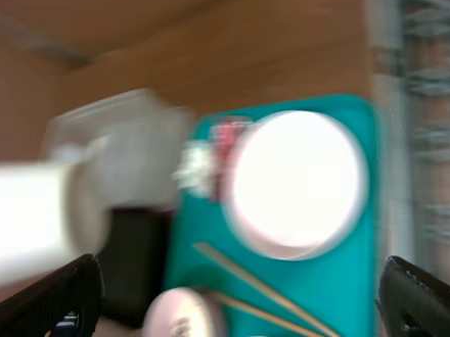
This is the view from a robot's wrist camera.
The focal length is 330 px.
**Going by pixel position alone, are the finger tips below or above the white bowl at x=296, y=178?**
Below.

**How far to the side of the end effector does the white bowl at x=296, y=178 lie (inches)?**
Right: 2.8 inches.

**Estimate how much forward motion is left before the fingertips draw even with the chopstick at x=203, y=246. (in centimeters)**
32.2 centimeters.

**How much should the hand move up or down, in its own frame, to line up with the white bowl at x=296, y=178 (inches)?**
Down: 5.3 inches.

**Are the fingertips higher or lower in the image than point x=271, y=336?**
Higher.

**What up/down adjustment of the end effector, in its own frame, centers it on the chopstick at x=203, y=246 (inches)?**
Down: 10.4 inches.

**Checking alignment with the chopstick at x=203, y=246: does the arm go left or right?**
Left.

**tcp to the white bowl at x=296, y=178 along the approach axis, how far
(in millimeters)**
300 millimeters.

